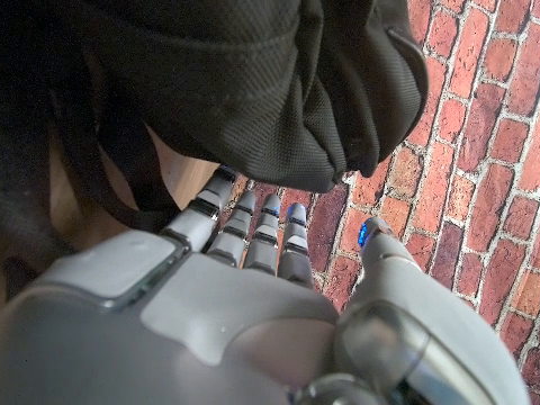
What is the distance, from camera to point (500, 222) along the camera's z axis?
0.52 metres

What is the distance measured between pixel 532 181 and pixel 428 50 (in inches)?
13.61

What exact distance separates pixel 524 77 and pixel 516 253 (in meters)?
0.35

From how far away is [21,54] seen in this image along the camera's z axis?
93 millimetres

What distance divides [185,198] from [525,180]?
68.6 cm

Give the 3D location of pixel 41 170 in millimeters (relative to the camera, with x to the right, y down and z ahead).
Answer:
(-97, -12, 112)

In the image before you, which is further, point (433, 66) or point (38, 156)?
point (433, 66)

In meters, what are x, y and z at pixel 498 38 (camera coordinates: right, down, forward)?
(0.500, -0.329, 0.528)

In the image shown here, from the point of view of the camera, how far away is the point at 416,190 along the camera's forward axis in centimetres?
51.4

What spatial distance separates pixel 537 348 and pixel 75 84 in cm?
84.9

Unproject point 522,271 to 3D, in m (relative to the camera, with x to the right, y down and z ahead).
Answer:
(0.551, 0.139, 0.509)

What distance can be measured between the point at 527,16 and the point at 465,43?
149 millimetres

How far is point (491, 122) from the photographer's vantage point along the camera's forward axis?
52.5cm

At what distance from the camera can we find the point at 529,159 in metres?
0.51

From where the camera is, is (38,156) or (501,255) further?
(501,255)

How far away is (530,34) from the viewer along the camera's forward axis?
0.52m

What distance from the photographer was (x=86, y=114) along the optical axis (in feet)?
0.40

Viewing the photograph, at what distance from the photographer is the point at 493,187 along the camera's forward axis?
0.52 meters

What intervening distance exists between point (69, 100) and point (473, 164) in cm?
67.3

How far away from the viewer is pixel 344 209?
20.47 inches
